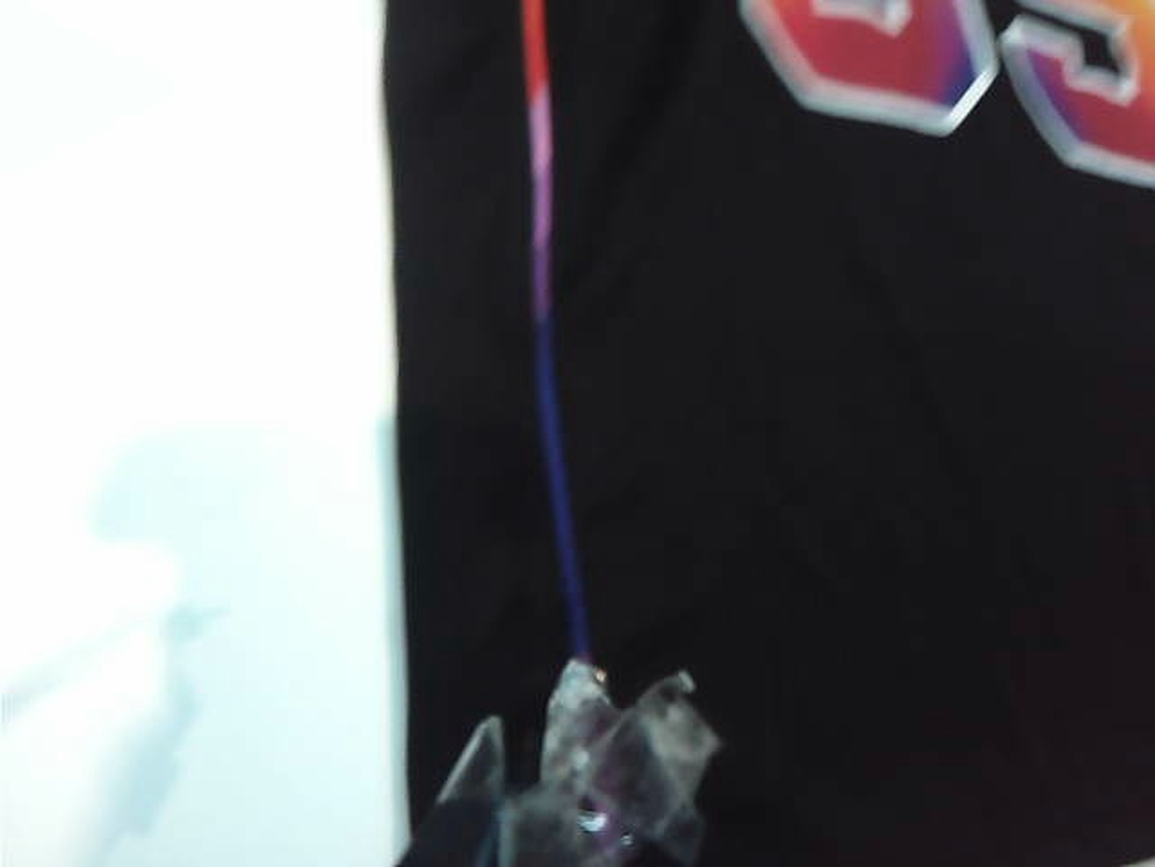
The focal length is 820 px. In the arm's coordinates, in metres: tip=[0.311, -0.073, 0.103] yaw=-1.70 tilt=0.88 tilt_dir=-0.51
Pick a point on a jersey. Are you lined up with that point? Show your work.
Jersey: pixel (813, 454)
Spot straight below the gripper: (382, 726)
Offset right in the picture ≈ 0.108 m
Offset up in the picture ≈ 0.069 m
Picture right, in the arm's axes = (cos(yaw), sin(yaw)) = (cos(-1.70), sin(-1.70)) = (-0.129, -0.992)
Picture up, in the arm's axes = (-sin(yaw), cos(yaw)) = (0.992, -0.129)
Move = offset right × picture right + offset up × picture up = 0.108 × (-0.129, -0.992) + 0.069 × (0.992, -0.129) = (0.055, -0.116) m
New position = tip + move = (0.311, -0.073) + (0.055, -0.116) = (0.366, -0.189) m
Distance to move = √(0.055² + (-0.116)²) = 0.128 m
Lined up (within 0.02 m)? 0.128 ≥ 0.02, so no
